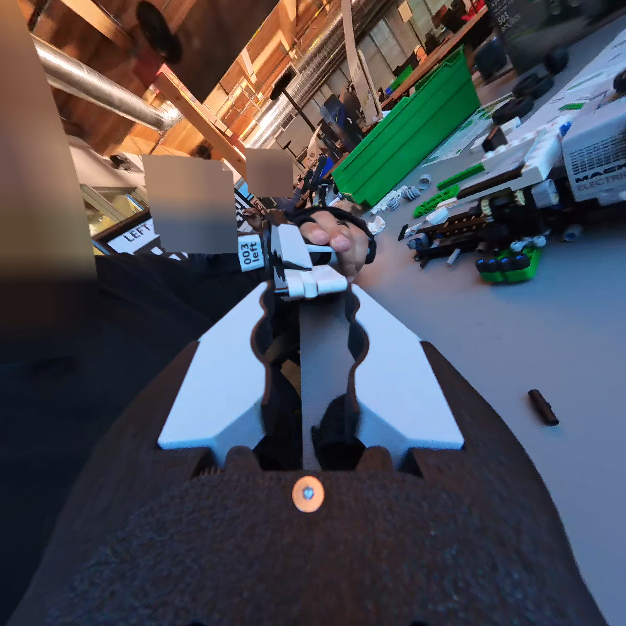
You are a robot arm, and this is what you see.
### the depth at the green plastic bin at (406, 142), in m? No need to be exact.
Somewhere near 0.52 m.

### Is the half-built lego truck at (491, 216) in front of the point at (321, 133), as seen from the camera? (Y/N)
Y

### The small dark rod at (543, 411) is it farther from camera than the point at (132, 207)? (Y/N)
N

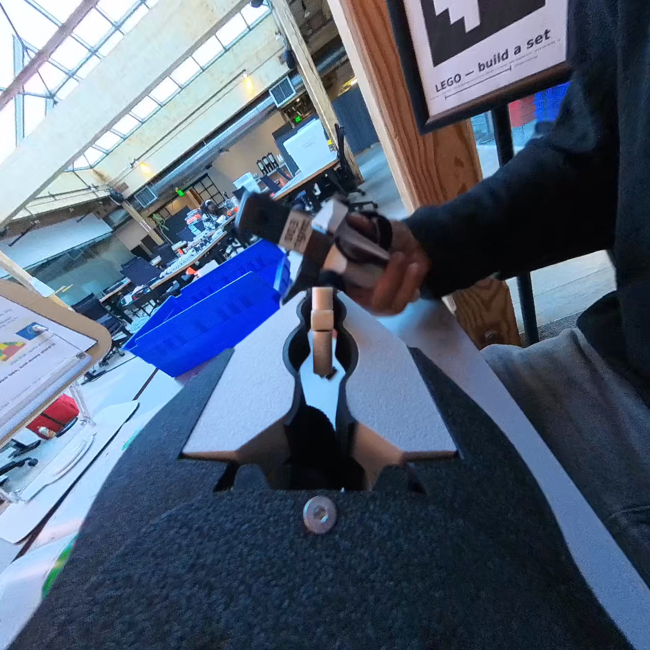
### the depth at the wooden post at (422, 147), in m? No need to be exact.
Somewhere near 0.65 m.

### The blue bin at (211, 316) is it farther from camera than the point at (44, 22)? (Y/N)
N

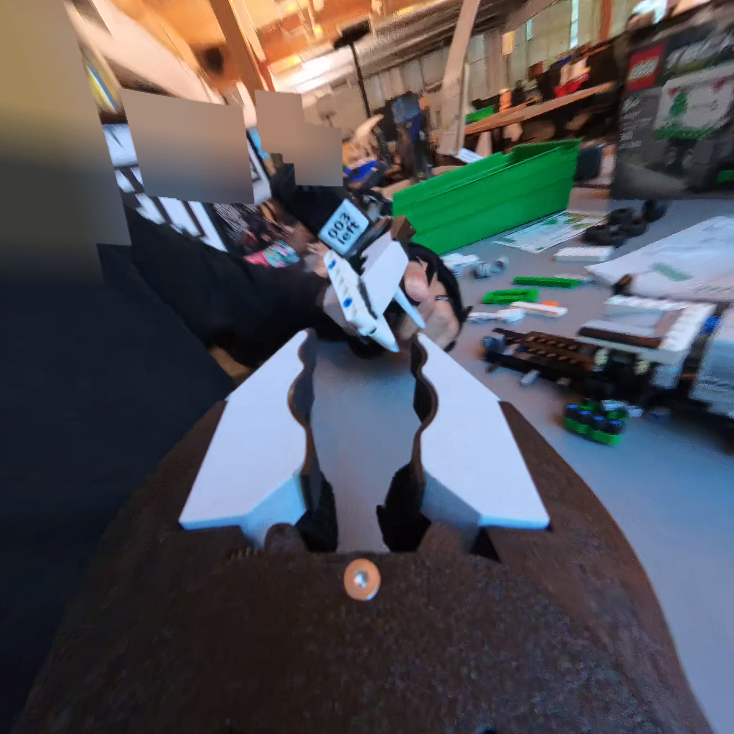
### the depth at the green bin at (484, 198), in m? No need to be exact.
Somewhere near 0.52 m.

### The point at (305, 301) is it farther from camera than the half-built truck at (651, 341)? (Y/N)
Y

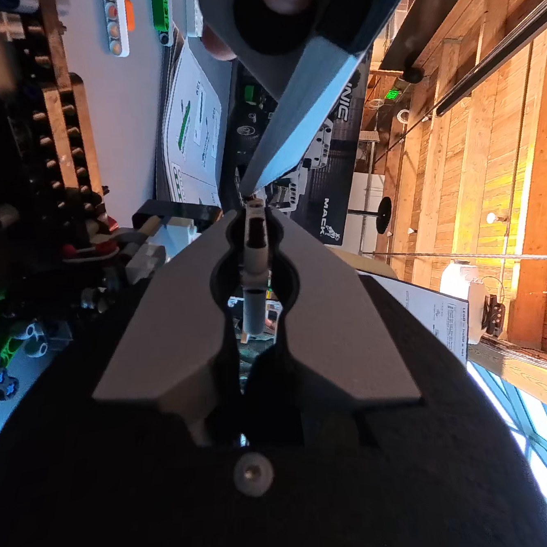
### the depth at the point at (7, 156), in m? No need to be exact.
Somewhere near 0.11 m.

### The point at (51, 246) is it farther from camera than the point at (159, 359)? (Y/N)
Y

